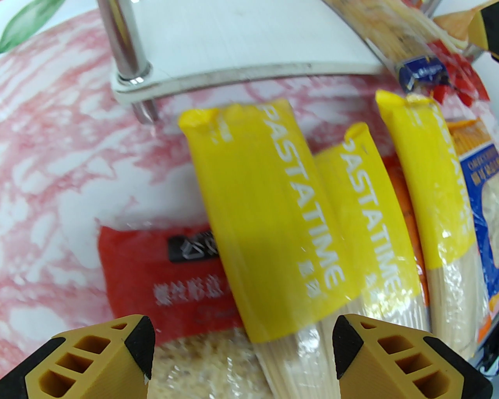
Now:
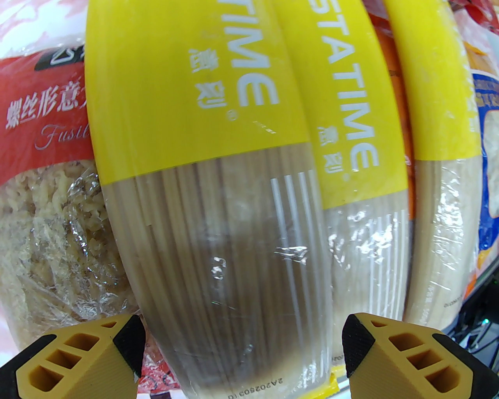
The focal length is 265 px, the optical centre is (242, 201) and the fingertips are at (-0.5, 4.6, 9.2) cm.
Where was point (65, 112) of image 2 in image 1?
[215, 298]
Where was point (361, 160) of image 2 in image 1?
[391, 287]
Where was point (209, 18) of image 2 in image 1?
[303, 236]
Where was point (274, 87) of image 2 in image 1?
[341, 271]
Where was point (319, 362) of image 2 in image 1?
out of view
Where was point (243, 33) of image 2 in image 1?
[321, 240]
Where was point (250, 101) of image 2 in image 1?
[331, 284]
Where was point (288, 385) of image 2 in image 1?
out of view
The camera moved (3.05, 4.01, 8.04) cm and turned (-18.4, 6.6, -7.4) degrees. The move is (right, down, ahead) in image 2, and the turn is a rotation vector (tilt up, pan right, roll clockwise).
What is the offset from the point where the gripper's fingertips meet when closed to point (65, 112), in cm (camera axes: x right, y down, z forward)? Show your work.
In image 1: (215, 298)
Lens distortion: too large to triangulate
Depth ≈ 8.2 cm
Right of the camera ≈ -7.1 cm
Down from the camera ≈ -3.5 cm
From the fingertips = (right, down, depth) - fingertips = (-7.1, -3.5, 8.2) - (-0.5, 4.6, 9.2) = (-6.6, -8.1, -1.0) cm
Between the fingers? no
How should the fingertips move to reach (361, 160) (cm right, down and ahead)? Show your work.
In image 1: (391, 287)
Lens distortion: too large to triangulate
Depth ≈ 11.7 cm
Right of the camera ≈ 5.8 cm
Down from the camera ≈ -2.0 cm
From the fingertips = (right, down, depth) - fingertips = (5.8, -2.0, 11.7) - (-0.5, 4.6, 9.2) = (6.3, -6.6, 2.5) cm
Between the fingers? no
